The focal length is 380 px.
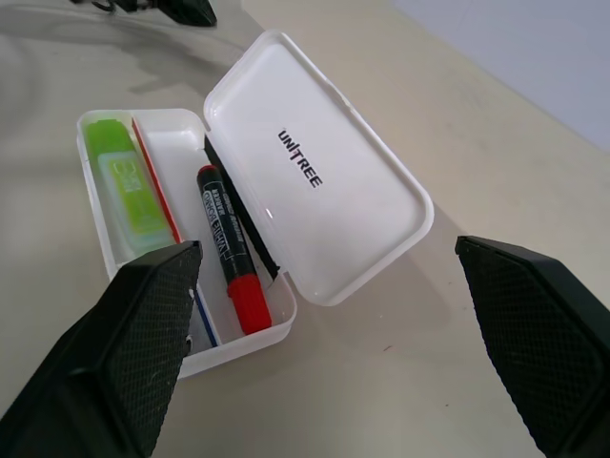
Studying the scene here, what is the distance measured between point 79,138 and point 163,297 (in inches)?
9.15

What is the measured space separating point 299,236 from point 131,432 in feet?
0.549

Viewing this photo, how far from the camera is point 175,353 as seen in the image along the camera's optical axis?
0.266 ft

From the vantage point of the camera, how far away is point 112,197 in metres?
0.232

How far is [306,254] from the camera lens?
218 mm

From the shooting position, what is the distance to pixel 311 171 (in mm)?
227

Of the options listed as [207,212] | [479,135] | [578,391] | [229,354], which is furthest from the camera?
[479,135]

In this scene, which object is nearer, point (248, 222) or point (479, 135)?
point (248, 222)

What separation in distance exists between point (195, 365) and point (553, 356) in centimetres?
15.6

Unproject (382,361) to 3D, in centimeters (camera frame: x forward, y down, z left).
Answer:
(21.9, 7.7, -4.8)

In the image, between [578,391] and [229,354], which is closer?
[578,391]

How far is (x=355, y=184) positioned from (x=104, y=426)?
169 mm

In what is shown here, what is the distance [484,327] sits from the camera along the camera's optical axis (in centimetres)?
8.9

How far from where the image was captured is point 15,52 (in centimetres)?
33.1

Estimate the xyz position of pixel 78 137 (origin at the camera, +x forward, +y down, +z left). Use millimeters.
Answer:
(258, -63, 153)

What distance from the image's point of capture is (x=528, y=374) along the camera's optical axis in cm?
7.1

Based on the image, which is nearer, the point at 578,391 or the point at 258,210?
the point at 578,391

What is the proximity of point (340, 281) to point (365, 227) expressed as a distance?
0.103 ft

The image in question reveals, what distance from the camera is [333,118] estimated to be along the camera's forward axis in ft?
0.730

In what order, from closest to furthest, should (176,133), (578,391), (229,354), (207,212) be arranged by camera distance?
1. (578,391)
2. (229,354)
3. (207,212)
4. (176,133)

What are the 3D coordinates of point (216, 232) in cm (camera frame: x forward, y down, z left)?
(22.7, 0.2, 5.0)

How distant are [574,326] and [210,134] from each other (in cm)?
26.6

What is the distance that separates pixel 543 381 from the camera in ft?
0.221
